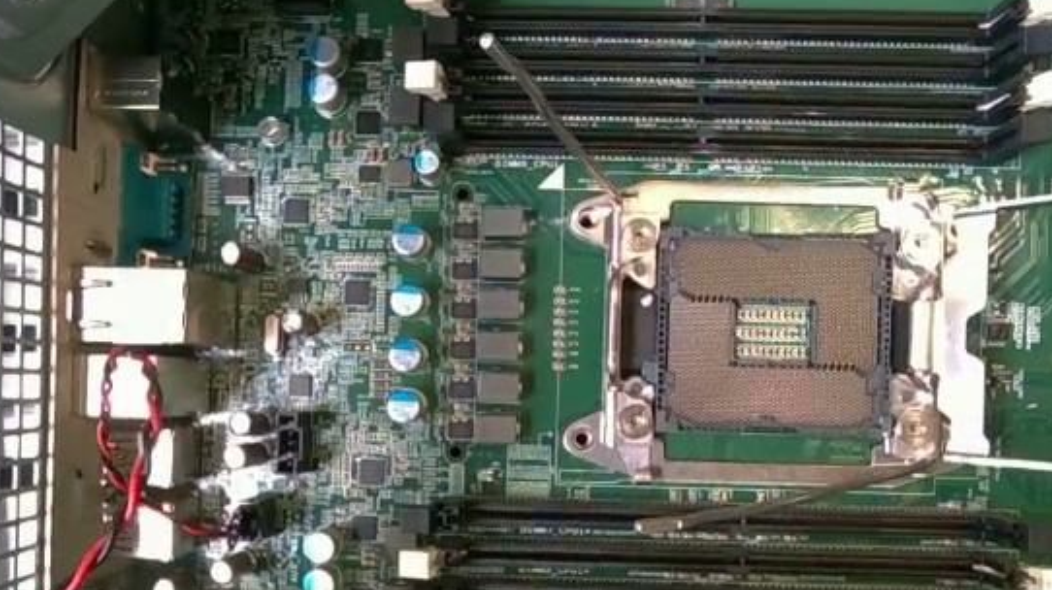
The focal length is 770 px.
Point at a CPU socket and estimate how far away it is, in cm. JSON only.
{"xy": [796, 332], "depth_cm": 19.5}
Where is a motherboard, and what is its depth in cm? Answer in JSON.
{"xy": [513, 404], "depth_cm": 19.6}
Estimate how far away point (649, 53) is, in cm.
19.4
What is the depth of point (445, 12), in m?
0.185
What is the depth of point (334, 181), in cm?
20.0
